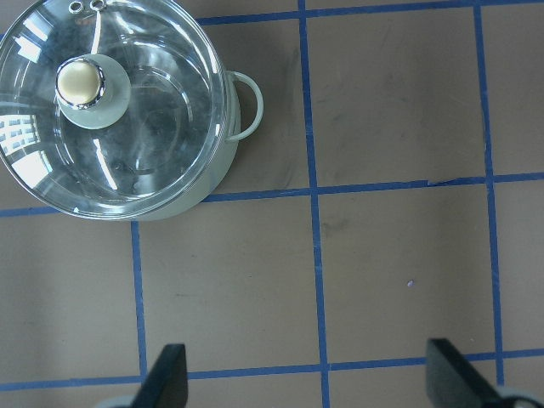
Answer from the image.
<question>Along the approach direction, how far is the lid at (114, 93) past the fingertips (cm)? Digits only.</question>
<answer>20.6</answer>
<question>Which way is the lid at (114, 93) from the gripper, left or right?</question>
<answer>left</answer>
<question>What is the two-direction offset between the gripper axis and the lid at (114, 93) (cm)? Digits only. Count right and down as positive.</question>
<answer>[-15.6, -14.0]</answer>
